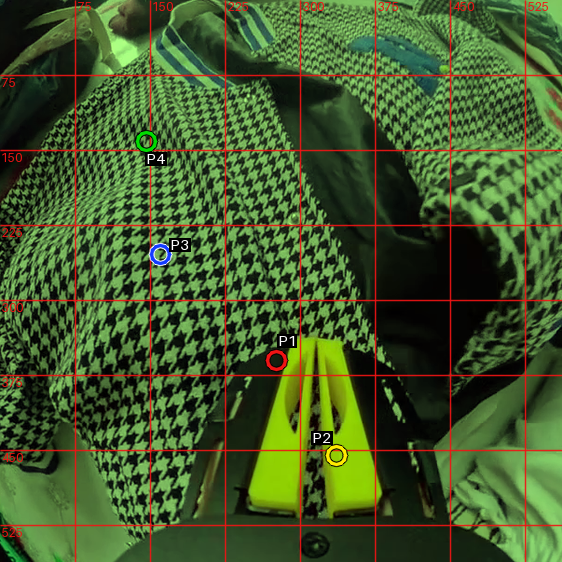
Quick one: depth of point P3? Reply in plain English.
I'd estimate 15.3 centimetres.
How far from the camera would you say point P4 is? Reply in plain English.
Roughly 20.2 centimetres.
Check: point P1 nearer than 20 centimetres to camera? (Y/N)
Y
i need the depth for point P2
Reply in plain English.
Around 6.2 centimetres.
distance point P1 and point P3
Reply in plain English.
Estimated: 9.9 centimetres.
